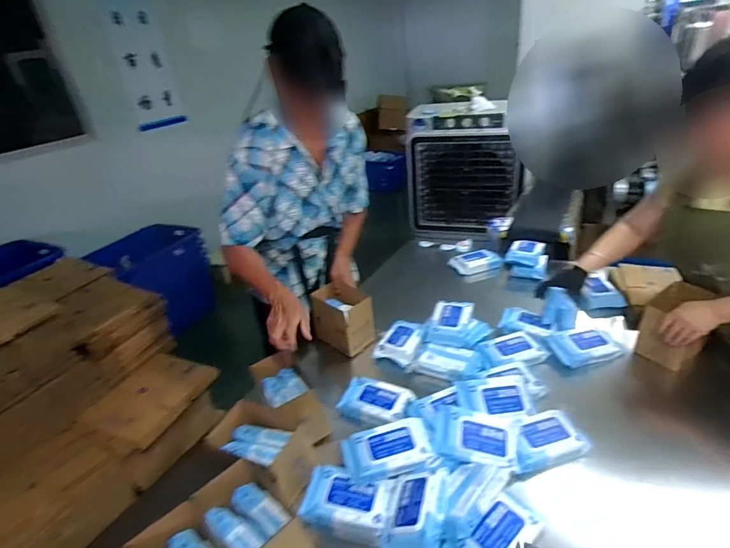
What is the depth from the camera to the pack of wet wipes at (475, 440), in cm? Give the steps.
Edges: (433, 432), (516, 443)
Real size parallel to the image plane ≈ 17.0 cm
Apparent size = √((516 − 433)² + (443 − 432)²) = 84 px
Focal length ≈ 410 px
Depth = focal length × real size ÷ apparent size = 410 × 17.0 ÷ 84 = 83.0 cm
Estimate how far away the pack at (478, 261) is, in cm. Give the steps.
Edges: (452, 268), (500, 256)
Real size parallel to the image plane ≈ 18.7 cm
Apparent size = √((500 − 452)² + (268 − 256)²) = 49 px
Depth = focal length × real size ÷ apparent size = 410 × 18.7 ÷ 49 = 156.5 cm
